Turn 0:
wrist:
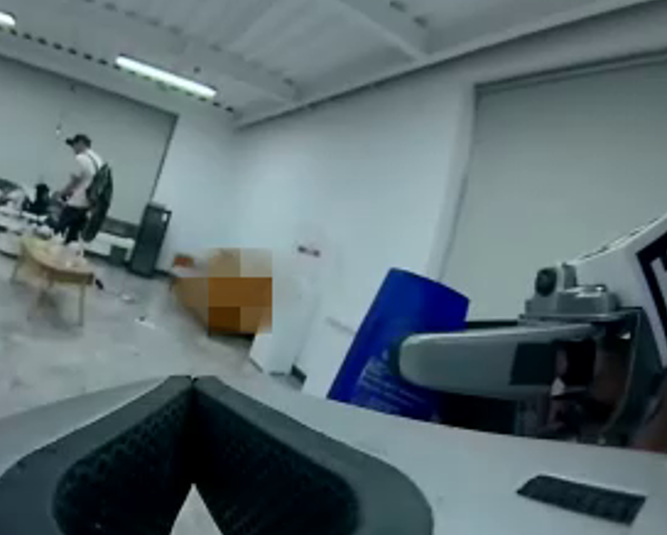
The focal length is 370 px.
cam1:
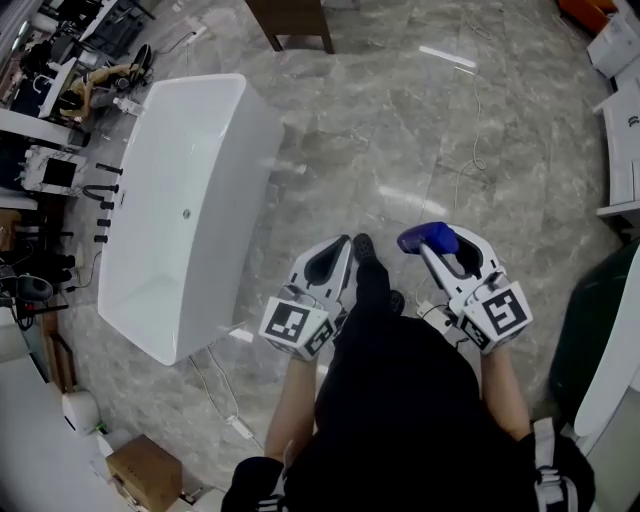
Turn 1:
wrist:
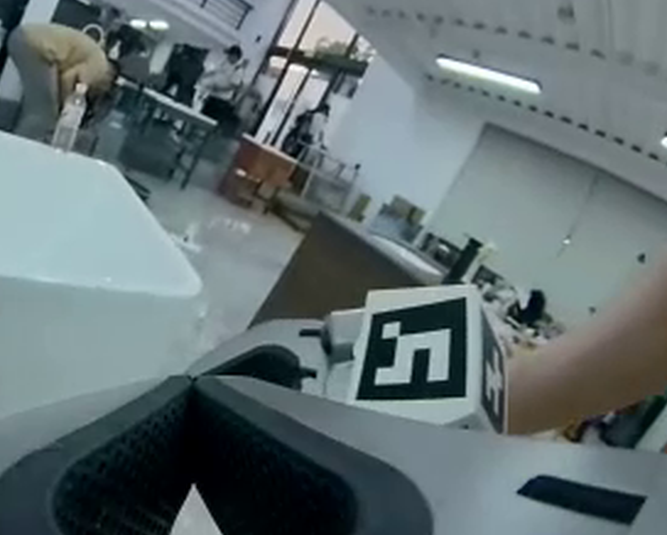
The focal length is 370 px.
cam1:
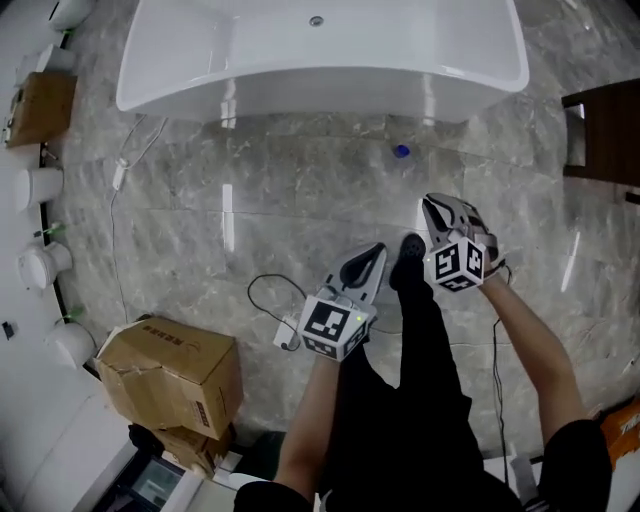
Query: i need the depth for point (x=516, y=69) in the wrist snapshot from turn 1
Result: It's about 3.70 meters away.
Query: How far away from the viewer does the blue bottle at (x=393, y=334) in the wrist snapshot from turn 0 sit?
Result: The camera is 0.20 meters from the blue bottle at (x=393, y=334) in the wrist snapshot from turn 0.
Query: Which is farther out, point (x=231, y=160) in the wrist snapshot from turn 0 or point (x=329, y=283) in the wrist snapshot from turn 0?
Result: Point (x=231, y=160) in the wrist snapshot from turn 0 is the more distant one.
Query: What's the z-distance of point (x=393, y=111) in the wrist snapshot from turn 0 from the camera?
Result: I'd estimate 3.13 meters.
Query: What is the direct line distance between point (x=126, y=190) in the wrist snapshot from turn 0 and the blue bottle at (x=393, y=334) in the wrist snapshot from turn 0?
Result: About 5.04 meters, straight-line.
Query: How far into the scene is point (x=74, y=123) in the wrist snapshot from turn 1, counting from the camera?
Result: Roughly 0.87 meters.
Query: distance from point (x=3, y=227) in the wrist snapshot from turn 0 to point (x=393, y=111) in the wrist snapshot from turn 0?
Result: Straight line: 4.90 meters.
